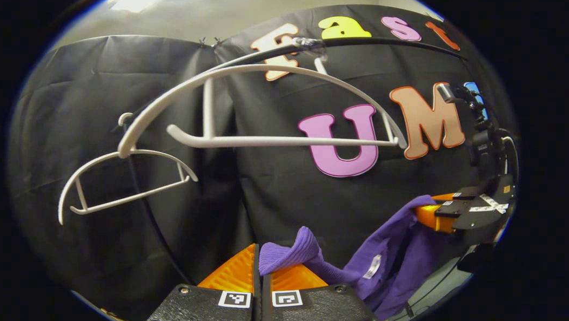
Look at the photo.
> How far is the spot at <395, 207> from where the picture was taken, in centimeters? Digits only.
53.6
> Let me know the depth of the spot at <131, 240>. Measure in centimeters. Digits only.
31.9
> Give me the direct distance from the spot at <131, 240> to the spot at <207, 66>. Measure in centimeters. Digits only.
102.7
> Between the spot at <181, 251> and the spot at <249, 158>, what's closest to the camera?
spot at <181, 251>
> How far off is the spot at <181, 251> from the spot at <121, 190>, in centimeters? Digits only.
31.1
